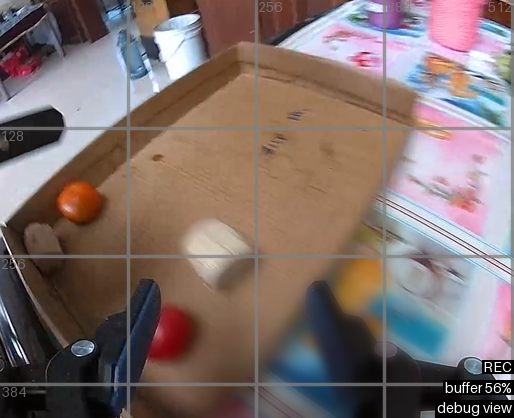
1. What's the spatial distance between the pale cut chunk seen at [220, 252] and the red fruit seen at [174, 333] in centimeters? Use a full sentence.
Measured point to point, the pale cut chunk seen at [220, 252] and the red fruit seen at [174, 333] are 4.8 cm apart.
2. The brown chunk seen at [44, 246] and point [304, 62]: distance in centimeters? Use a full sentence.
The direct distance between the brown chunk seen at [44, 246] and point [304, 62] works out to 28.3 cm.
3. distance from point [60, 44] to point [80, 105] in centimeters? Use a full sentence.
Measured in 3D, the distance from point [60, 44] to point [80, 105] is 181.5 cm.
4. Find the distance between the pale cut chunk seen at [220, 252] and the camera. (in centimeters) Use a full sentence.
The distance from the camera to the pale cut chunk seen at [220, 252] is 16.5 cm.
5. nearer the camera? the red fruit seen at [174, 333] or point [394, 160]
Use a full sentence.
Of the red fruit seen at [174, 333] and point [394, 160], the shallower in depth is the red fruit seen at [174, 333].
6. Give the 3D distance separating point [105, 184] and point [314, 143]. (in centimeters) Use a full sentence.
The vector from point [105, 184] to point [314, 143] has a length of 17.9 cm.
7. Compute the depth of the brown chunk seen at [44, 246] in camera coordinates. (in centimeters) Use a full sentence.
From the lens, the brown chunk seen at [44, 246] is about 18.9 cm away.
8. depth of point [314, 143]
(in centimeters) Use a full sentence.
The camera sees point [314, 143] at a depth of 25.2 cm.
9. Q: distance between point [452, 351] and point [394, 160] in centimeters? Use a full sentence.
The 3D distance between point [452, 351] and point [394, 160] comes to 15.2 cm.
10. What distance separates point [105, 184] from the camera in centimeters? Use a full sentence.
Point [105, 184] sits 25.1 cm from the camera.
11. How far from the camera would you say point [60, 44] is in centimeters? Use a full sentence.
The camera's distance to point [60, 44] comes out to 283.7 cm.
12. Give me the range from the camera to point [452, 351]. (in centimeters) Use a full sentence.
Along the camera's viewing axis, point [452, 351] is 14.4 cm out.
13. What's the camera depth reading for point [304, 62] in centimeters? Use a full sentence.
Measured from the camera, point [304, 62] is 29.0 cm away.
